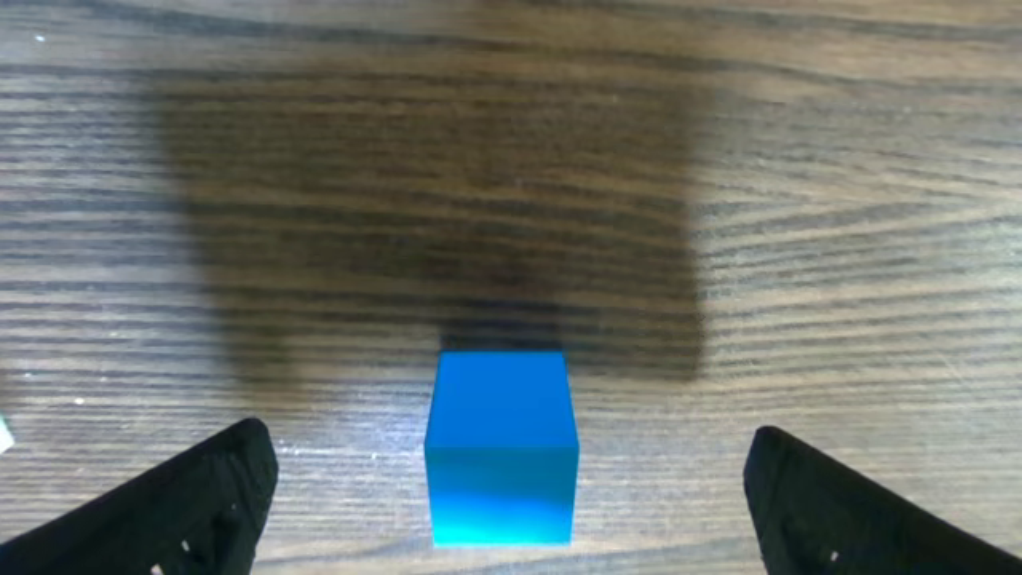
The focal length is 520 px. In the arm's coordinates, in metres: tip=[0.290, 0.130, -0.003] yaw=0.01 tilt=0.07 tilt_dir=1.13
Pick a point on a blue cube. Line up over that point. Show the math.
Blue cube: pixel (502, 438)
Spot straight below the gripper: (510, 453)
Error right in the picture ≈ -0.002 m
Error up in the picture ≈ 0.011 m
Picture right, in the arm's axes = (cos(yaw), sin(yaw)) = (cos(0.01), sin(0.01)) = (1.000, 0.010)
Picture up, in the arm's axes = (-sin(yaw), cos(yaw)) = (-0.010, 1.000)
Move = error right * picture right + error up * picture up = -0.002 * (1.000, 0.010) + 0.011 * (-0.010, 1.000) = (-0.002, 0.011) m
New position = tip + move = (0.290, 0.130) + (-0.002, 0.011) = (0.288, 0.141) m
Distance to move = sqrt((-0.002)^2 + 0.011^2) = 0.011 m
Lined up before the move (within 0.02 m)? 0.011 < 0.02, so yes
